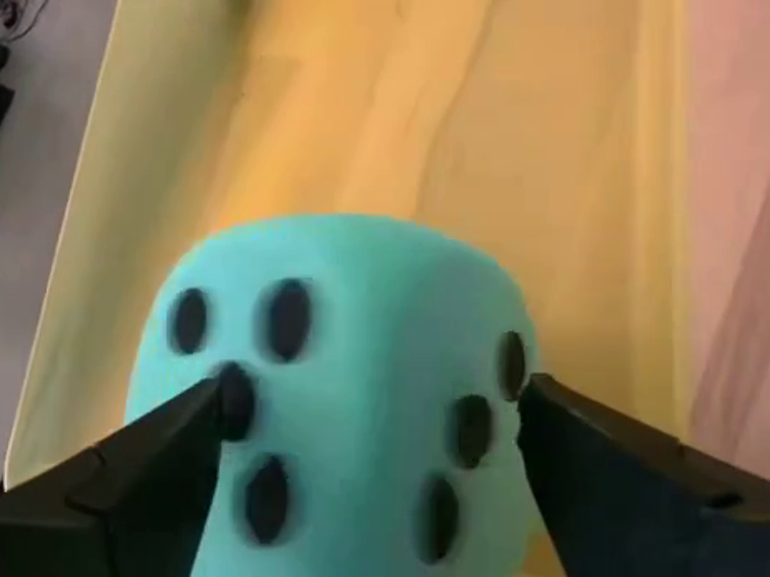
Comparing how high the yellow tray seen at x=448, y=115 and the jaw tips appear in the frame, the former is higher.
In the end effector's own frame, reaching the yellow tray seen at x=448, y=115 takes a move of 38 mm to the right, 53 mm up and 117 mm forward.
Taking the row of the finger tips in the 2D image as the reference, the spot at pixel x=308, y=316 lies above it.
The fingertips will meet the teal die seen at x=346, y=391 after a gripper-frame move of 5 mm to the left, 10 mm up and 15 mm back.
